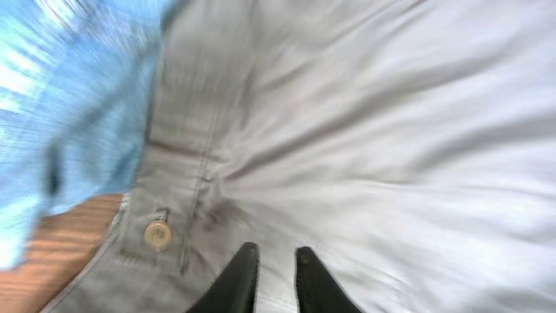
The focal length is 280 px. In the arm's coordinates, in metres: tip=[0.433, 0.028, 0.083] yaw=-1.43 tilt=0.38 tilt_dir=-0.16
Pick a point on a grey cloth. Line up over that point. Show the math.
Grey cloth: pixel (352, 139)
Spot straight below the gripper: (260, 197)
Error right in the image ~ 0.059 m
Error up in the image ~ 0.037 m
Image right, in the arm's axes = (cos(yaw), sin(yaw)) = (cos(-1.43), sin(-1.43)) = (0.140, -0.990)
Image up, in the arm's axes = (-sin(yaw), cos(yaw)) = (0.990, 0.140)
Move = error right * image right + error up * image up = 0.059 * (0.140, -0.990) + 0.037 * (0.990, 0.140) = (0.045, -0.053) m
Target = tip + move = (0.433, 0.028) + (0.045, -0.053) = (0.478, -0.025) m
Distance to move = sqrt(0.045**2 + (-0.053)**2) = 0.070 m
Lined up before moving (within 0.02 m)? 0.070 >= 0.02, so no
